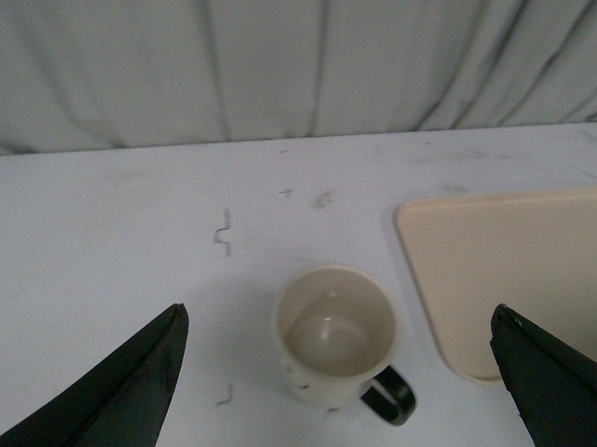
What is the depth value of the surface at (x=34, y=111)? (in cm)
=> 44.1 cm.
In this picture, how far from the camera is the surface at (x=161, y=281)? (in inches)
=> 15.2 in.
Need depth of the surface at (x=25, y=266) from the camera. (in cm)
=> 39.7 cm.
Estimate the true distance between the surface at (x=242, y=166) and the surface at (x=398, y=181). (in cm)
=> 20.8 cm.
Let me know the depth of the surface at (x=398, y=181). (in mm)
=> 487 mm.
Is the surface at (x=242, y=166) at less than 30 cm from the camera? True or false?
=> False.
